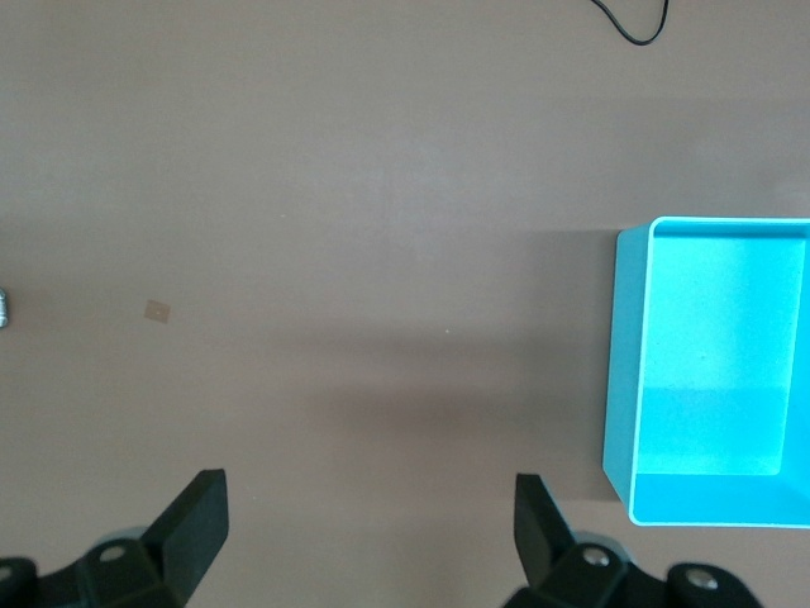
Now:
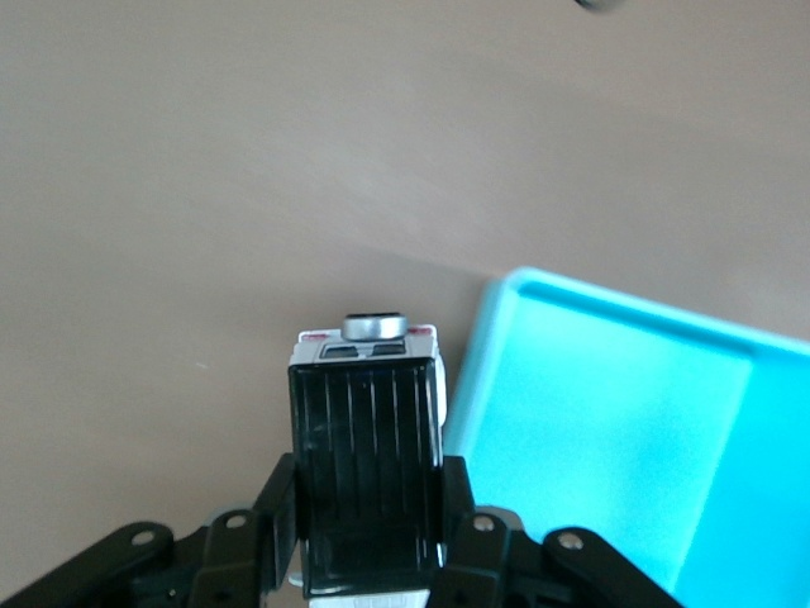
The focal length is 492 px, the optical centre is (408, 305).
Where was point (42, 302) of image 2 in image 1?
[344, 315]
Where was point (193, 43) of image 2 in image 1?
[402, 134]
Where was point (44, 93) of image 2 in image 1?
[322, 188]
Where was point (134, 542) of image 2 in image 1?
on the gripper
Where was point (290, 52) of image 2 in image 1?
[461, 123]
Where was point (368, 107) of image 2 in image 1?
[517, 143]
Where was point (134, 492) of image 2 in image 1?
[422, 420]
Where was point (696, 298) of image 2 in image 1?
[756, 208]
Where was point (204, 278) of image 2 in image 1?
[439, 275]
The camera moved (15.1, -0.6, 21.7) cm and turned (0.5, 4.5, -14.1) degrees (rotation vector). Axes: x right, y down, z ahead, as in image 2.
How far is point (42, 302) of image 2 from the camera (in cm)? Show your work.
In image 1: (344, 315)
Lens distortion: small
Without the rotation = (344, 315) rotated by (-0.5, -4.5, 14.1) degrees = (304, 299)
Shift in x = 304 − 42 = 262 px
Pixels from centre = 304 − 408 = -104 px
Depth = (focal length × move right − pixels from centre × move ahead) / shift = (492 × 15.1 − (-104) × 21.7) / 262 = (7429.2 − (-2256.8)) / 262 = 9686 / 262 = 37.0 cm
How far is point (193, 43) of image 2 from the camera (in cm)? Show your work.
In image 1: (402, 134)
Lens distortion: small
Without the rotation = (402, 134) rotated by (-0.5, -4.5, 14.1) degrees = (405, 138)
Shift in x = 405 − 193 = 212 px
Pixels from centre = 405 − 408 = -3 px
Depth = (focal length × move right − pixels from centre × move ahead) / shift = (492 × 15.1 − (-3) × 21.7) / 212 = (7429.2 − (-65.1)) / 212 = 7494.3 / 212 = 35.4 cm
